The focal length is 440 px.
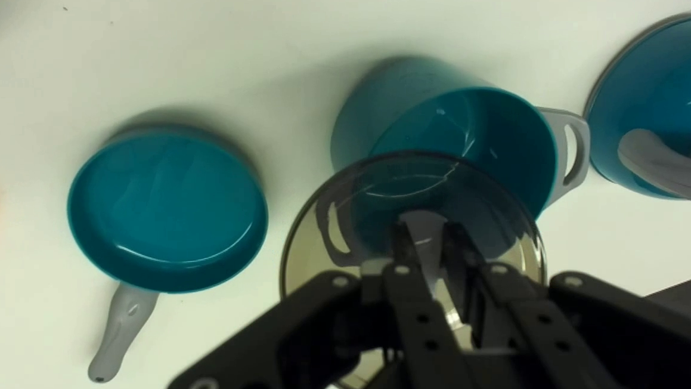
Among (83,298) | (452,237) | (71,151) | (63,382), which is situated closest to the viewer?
(452,237)

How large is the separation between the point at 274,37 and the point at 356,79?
2.14 inches

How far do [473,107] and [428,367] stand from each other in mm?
231

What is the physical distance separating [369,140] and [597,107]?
0.627 feet

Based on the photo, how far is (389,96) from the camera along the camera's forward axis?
229 millimetres

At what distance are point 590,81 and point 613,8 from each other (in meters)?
0.047

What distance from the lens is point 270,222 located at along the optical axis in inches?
12.13

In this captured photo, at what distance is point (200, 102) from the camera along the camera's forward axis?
0.844 ft

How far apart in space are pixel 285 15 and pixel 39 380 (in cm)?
33.5

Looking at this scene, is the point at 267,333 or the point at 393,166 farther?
the point at 393,166

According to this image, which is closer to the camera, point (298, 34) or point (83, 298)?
point (298, 34)

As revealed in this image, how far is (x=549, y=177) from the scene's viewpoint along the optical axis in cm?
24.2

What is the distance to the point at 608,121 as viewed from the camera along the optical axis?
0.993 feet

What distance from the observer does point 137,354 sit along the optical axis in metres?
0.347

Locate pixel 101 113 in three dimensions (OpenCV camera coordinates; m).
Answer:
(-0.140, -0.046, 0.249)

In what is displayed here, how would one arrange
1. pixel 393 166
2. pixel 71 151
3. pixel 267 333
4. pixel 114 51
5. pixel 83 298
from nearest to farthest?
pixel 267 333, pixel 393 166, pixel 114 51, pixel 71 151, pixel 83 298

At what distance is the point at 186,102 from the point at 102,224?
0.095 metres

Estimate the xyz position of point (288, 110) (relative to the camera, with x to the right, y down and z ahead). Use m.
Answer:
(-0.035, -0.052, 0.270)

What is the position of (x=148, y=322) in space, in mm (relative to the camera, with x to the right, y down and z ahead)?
(-150, 98, 332)

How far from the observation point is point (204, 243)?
29.8cm

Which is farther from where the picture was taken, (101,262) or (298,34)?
(101,262)

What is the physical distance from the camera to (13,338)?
314 mm

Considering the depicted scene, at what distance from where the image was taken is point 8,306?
0.300 m
